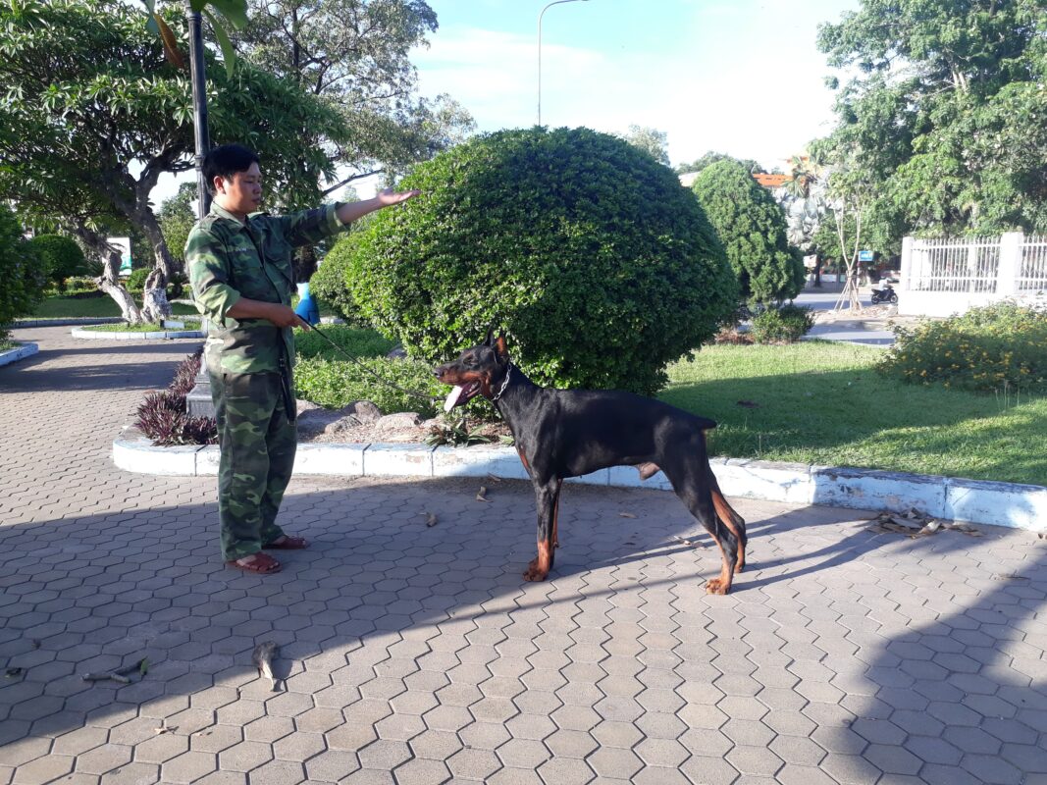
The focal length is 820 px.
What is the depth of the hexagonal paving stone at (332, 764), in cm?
197.3
